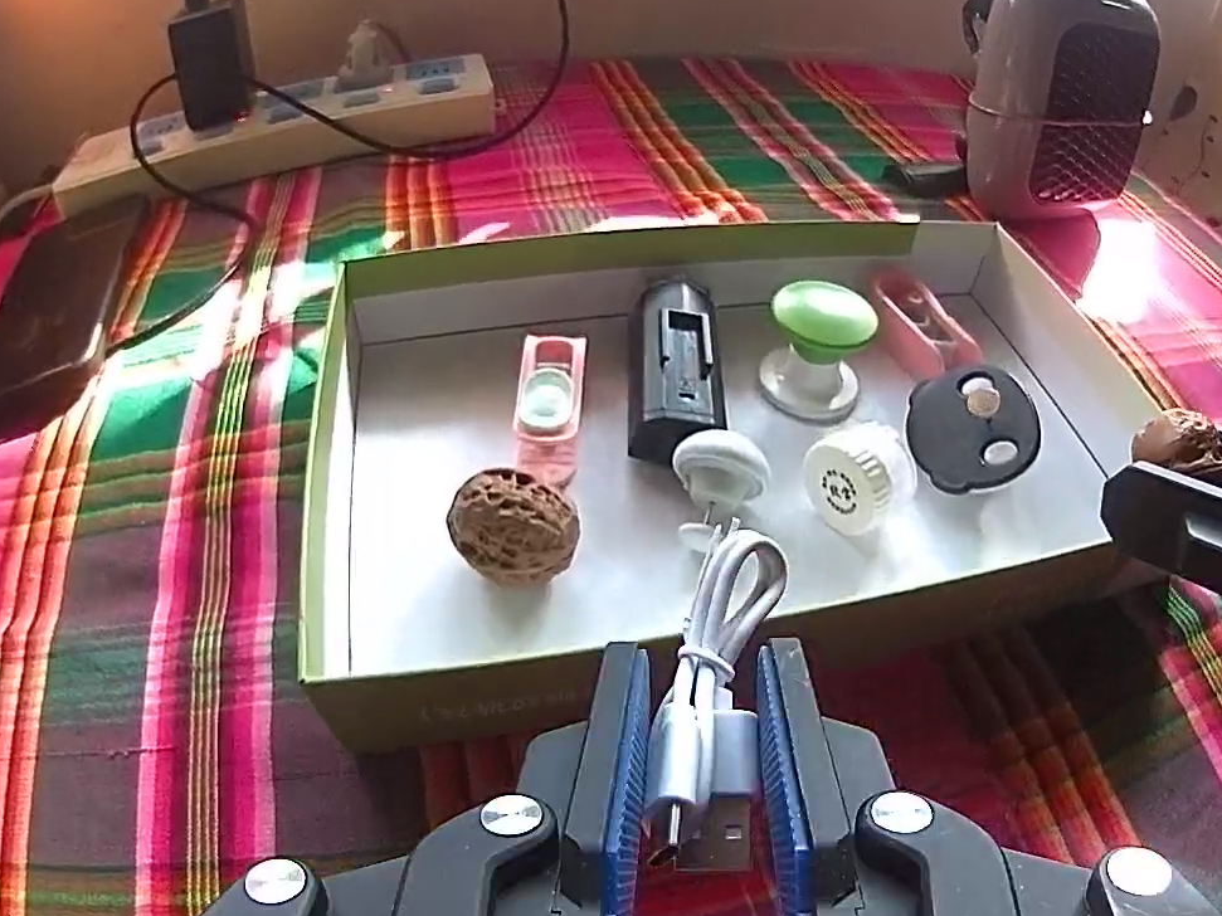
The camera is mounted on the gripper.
Locate the dark phone with one point. -> (52,317)
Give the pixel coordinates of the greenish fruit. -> No greenish fruit in this image
Where in the image do you see a green-rimmed box, and how far from the camera (in inches)? -> (1027,569), 7 inches
Is there a grey heater in view? -> Yes
